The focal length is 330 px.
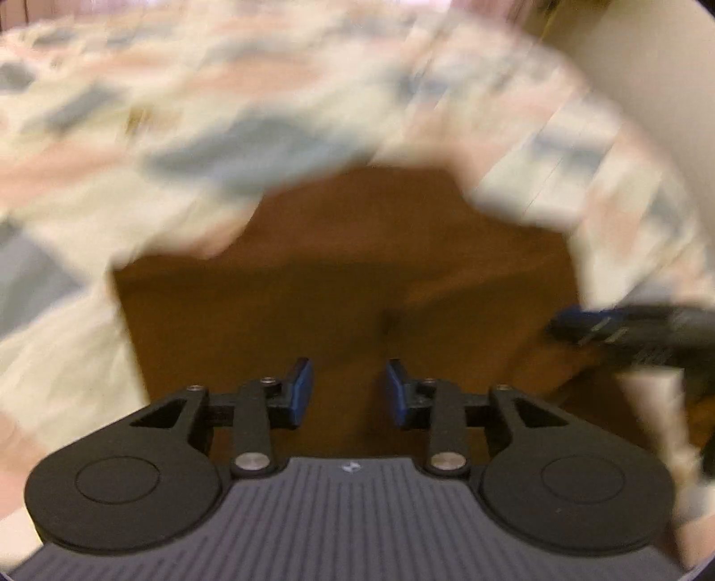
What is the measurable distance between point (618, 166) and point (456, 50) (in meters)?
0.414

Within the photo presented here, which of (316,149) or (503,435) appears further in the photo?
(316,149)

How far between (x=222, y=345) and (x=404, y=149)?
240 mm

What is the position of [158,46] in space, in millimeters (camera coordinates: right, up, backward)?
(-322, 395, -375)

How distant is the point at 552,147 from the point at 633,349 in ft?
1.257

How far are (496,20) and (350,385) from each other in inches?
78.68

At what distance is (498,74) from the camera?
562 mm

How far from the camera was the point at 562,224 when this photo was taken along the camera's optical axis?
1.022 feet

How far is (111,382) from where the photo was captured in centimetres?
16.0

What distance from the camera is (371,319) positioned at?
203mm

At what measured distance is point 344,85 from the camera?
335 mm

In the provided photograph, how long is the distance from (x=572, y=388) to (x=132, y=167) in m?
0.416

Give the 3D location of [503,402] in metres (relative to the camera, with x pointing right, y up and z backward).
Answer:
(0.043, -0.033, -0.082)

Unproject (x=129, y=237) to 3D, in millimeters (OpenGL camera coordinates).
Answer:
(-170, 36, -211)

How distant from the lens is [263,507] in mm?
47

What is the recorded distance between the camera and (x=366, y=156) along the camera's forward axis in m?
0.287

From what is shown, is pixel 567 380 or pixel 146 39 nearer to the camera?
pixel 567 380

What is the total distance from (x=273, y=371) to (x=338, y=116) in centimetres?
25.6

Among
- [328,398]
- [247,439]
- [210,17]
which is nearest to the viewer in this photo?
[247,439]

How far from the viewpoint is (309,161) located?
27.4 cm

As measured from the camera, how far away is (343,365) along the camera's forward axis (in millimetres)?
185

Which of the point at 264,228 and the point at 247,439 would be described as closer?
the point at 247,439

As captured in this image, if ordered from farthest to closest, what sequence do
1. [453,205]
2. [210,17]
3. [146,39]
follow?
[210,17], [146,39], [453,205]
